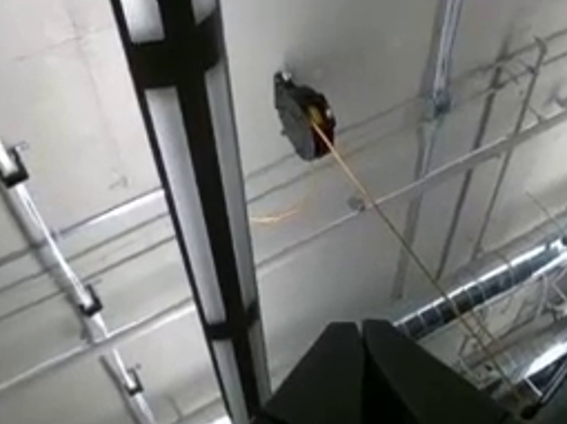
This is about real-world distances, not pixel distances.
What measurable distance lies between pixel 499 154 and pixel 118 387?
2368 mm

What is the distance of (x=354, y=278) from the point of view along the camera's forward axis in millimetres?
4111

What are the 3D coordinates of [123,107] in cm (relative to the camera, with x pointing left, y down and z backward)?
(55.0, -35.8, -248.1)

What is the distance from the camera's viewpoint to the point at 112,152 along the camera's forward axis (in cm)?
260.0

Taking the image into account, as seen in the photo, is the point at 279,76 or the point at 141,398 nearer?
the point at 279,76

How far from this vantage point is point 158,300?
338.1 centimetres

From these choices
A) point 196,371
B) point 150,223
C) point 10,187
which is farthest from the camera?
point 196,371

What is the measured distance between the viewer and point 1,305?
9.455ft

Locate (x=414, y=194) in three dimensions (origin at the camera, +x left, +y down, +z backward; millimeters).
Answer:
(-689, -92, -3784)

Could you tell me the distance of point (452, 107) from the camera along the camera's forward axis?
344.7 cm

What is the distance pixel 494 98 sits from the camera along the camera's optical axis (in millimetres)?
3564

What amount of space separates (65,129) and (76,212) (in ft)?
1.368

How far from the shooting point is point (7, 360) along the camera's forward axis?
10.371ft

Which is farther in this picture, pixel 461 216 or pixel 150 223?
pixel 461 216

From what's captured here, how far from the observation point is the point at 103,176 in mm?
2672

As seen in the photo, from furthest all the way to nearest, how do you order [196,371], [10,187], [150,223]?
[196,371] > [150,223] > [10,187]

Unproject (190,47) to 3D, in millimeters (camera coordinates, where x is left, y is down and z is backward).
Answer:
(180, -317, -1395)

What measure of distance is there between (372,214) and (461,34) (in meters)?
1.034

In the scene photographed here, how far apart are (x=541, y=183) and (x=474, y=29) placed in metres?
1.637

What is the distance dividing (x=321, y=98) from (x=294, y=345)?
1.992 meters

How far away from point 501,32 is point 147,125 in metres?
2.142

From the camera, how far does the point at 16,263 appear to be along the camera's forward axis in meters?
2.769
